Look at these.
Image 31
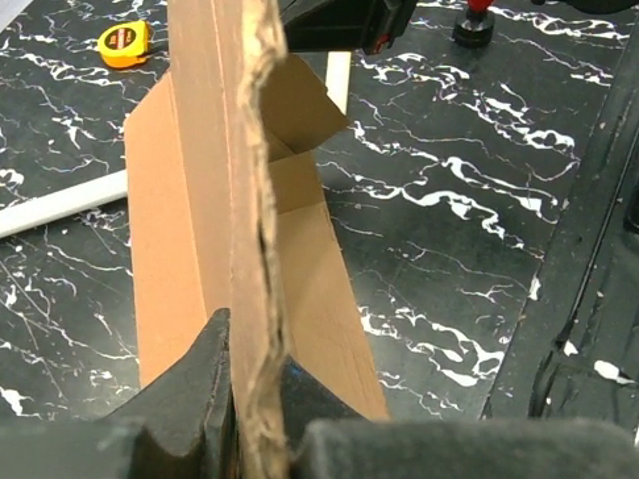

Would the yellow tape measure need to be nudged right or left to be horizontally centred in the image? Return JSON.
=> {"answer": "right"}
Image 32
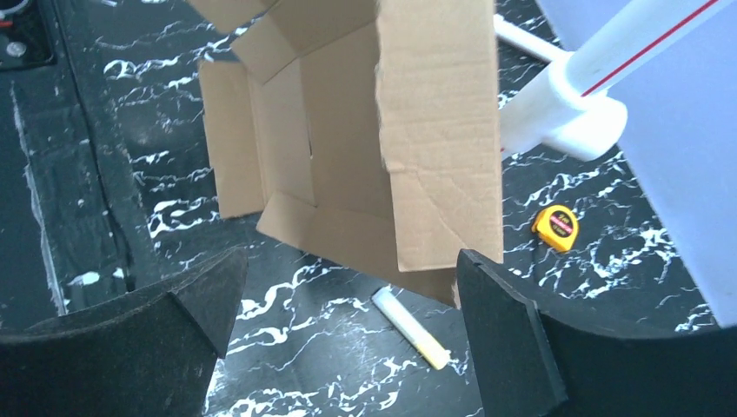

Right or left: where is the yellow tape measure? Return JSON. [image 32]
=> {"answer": "right"}
